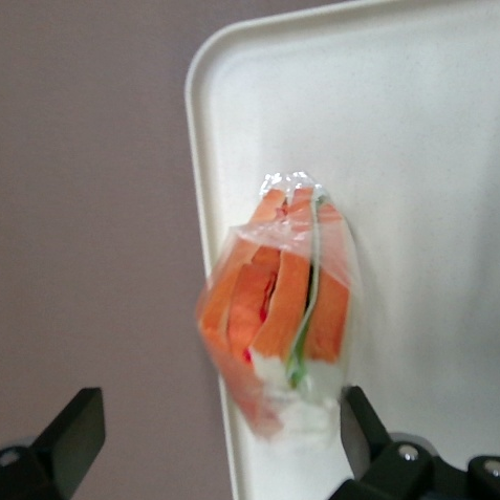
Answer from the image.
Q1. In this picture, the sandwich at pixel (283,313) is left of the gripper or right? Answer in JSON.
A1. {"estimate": "right"}

